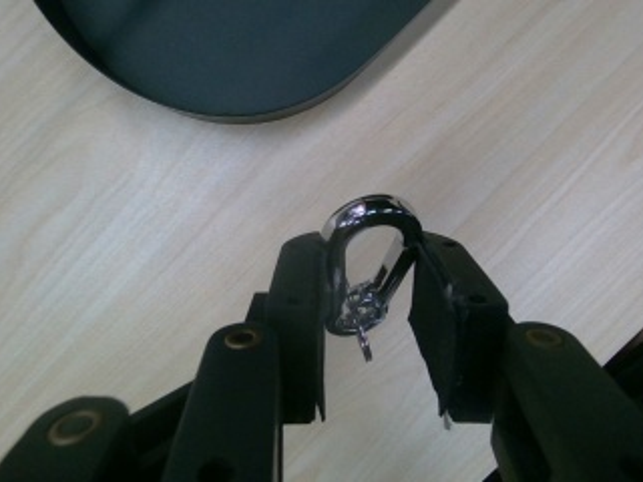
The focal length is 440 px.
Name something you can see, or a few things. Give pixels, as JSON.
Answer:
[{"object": "silver clasp", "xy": [368, 264]}]

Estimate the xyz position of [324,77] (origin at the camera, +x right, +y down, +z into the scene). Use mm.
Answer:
(1, -72, 190)

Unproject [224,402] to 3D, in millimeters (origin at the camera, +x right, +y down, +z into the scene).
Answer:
(-13, 21, 57)

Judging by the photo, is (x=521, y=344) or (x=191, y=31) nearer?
(x=521, y=344)

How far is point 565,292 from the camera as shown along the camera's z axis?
212 mm

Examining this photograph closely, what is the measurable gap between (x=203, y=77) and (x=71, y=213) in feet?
0.274

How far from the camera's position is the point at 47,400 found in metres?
0.203

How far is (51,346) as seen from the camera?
0.199m

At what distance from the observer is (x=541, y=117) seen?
0.656 ft

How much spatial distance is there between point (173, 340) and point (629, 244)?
0.739ft

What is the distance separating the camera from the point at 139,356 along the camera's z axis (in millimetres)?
203

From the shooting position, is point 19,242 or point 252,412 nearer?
point 252,412

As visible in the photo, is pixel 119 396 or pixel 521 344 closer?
pixel 521 344

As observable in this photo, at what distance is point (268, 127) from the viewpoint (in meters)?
0.192

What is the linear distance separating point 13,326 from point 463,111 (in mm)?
226

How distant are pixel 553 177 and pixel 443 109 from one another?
0.063 metres

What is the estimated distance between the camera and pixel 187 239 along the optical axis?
19.7 cm

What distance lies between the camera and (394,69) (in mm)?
192
